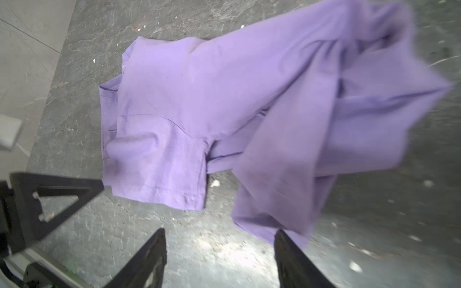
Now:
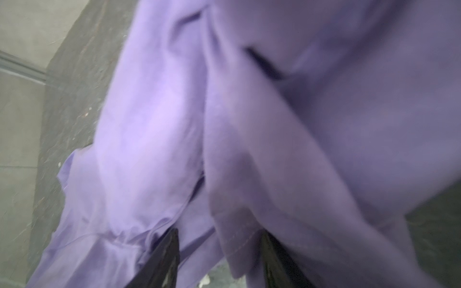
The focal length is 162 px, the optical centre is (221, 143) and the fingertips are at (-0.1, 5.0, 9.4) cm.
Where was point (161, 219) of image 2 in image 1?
[219, 133]
